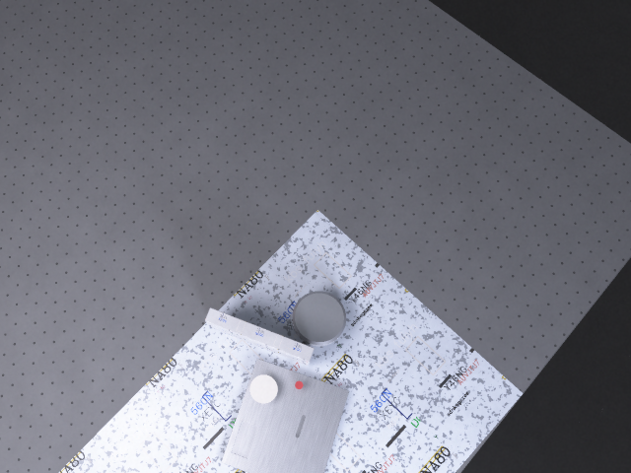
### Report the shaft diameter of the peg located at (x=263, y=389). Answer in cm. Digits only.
4

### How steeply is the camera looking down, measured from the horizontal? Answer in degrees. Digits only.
75

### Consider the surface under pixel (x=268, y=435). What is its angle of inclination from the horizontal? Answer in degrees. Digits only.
0

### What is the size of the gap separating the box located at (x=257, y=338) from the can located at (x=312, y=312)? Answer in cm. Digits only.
1

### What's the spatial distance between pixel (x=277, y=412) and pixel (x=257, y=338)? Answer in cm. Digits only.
15

